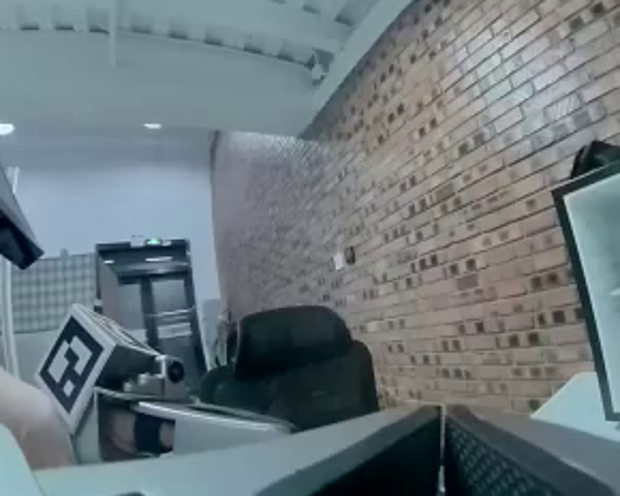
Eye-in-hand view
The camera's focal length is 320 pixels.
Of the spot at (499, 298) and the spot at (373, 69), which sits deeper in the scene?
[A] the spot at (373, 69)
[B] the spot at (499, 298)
A
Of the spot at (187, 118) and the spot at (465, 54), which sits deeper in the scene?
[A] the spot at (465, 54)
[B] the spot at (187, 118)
B
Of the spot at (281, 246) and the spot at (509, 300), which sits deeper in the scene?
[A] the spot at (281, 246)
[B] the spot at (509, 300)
A
